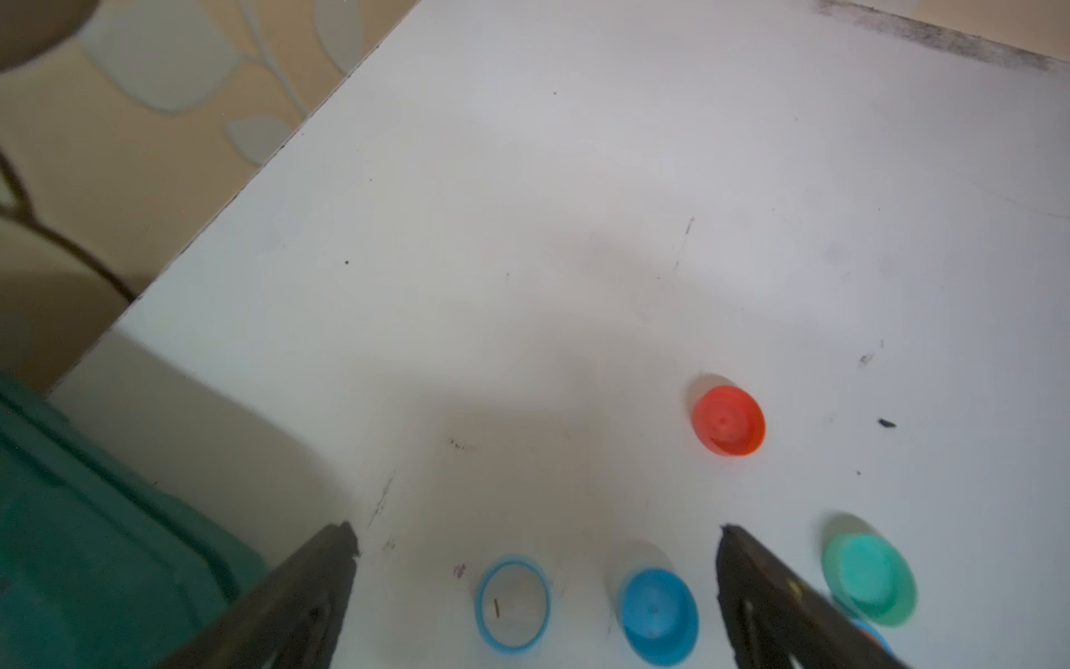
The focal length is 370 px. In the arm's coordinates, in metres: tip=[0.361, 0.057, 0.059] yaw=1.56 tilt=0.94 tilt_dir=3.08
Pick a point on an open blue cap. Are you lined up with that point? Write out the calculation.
Open blue cap: pixel (511, 606)
Spot straight below the gripper: (525, 539)
Offset right in the picture ≈ -0.005 m
Offset up in the picture ≈ -0.019 m
Picture right, in the arm's axes = (cos(yaw), sin(yaw)) = (cos(1.56), sin(1.56)) = (0.011, 1.000)
Picture up, in the arm's axes = (-sin(yaw), cos(yaw)) = (-1.000, 0.011)
Move = offset right * picture right + offset up * picture up = -0.005 * (0.011, 1.000) + (-0.019) * (-1.000, 0.011) = (0.019, -0.005) m
Target = tip + move = (0.361, 0.057) + (0.019, -0.005) = (0.380, 0.052) m
Length of the move = sqrt(0.019^2 + (-0.005)^2) = 0.01965 m
Lined up (within 0.02 m)? 0.01965 < 0.02, so yes
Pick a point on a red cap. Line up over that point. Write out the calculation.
Red cap: pixel (729, 422)
Spot straight below the gripper: (525, 539)
Offset right in the picture ≈ 0.085 m
Offset up in the picture ≈ 0.040 m
Picture right, in the arm's axes = (cos(yaw), sin(yaw)) = (cos(1.56), sin(1.56)) = (0.011, 1.000)
Picture up, in the arm's axes = (-sin(yaw), cos(yaw)) = (-1.000, 0.011)
Move = offset right * picture right + offset up * picture up = 0.085 * (0.011, 1.000) + 0.040 * (-1.000, 0.011) = (-0.039, 0.085) m
Target = tip + move = (0.361, 0.057) + (-0.039, 0.085) = (0.322, 0.142) m
Length of the move = sqrt((-0.039)^2 + 0.085^2) = 0.094 m
Already lined up (within 0.02 m)? 0.094 >= 0.02, so no
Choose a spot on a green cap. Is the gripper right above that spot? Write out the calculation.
Green cap: pixel (869, 580)
Spot straight below the gripper: (525, 539)
Offset right in the picture ≈ 0.125 m
Offset up in the picture ≈ -0.014 m
Picture right, in the arm's axes = (cos(yaw), sin(yaw)) = (cos(1.56), sin(1.56)) = (0.011, 1.000)
Picture up, in the arm's axes = (-sin(yaw), cos(yaw)) = (-1.000, 0.011)
Move = offset right * picture right + offset up * picture up = 0.125 * (0.011, 1.000) + (-0.014) * (-1.000, 0.011) = (0.015, 0.125) m
Target = tip + move = (0.361, 0.057) + (0.015, 0.125) = (0.376, 0.182) m
Length of the move = sqrt(0.015^2 + 0.125^2) = 0.126 m
Lined up (within 0.02 m)? 0.126 >= 0.02, so no
